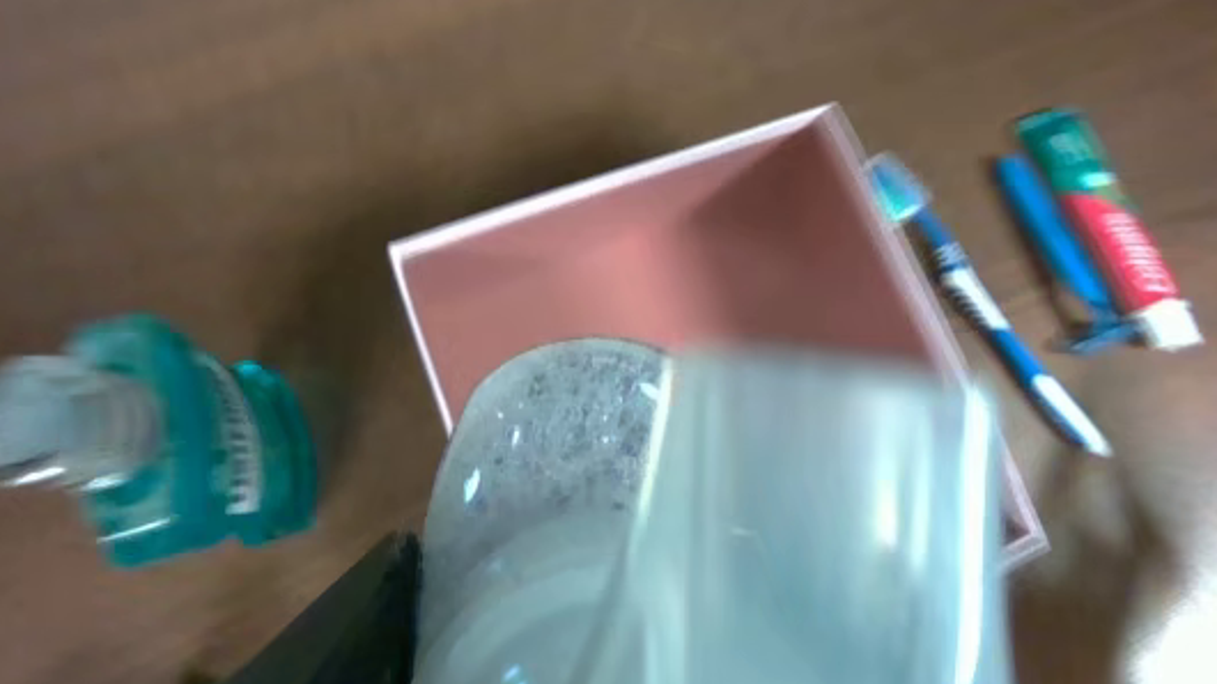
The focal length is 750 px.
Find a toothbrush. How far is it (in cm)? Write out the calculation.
Location: (898, 189)
Edge pixels: (873, 161), (1101, 455)
Apparent size = √((1101 − 873)² + (455 − 161)²) = 372 px
Physical size ≈ 19.3 cm
Distance from the camera = focal length × physical size / apparent size = 750 × 19.3 / 372 = 38.9 cm
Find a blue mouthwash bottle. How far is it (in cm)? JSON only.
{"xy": [122, 421], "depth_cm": 21.1}
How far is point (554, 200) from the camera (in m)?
0.291
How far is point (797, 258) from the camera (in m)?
0.386
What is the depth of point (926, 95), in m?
0.433
